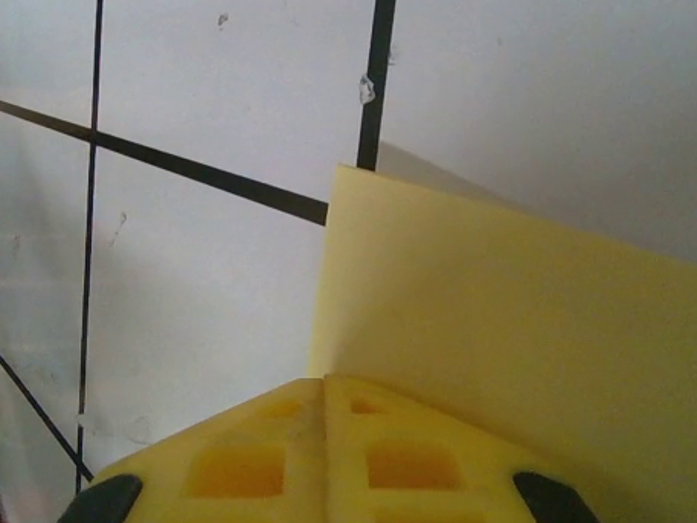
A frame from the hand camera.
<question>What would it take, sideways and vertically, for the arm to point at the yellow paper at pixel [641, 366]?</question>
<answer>Just 3.3 cm to the right and 2.7 cm up.</answer>
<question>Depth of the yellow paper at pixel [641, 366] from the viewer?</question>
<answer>Approximately 6.4 cm.</answer>
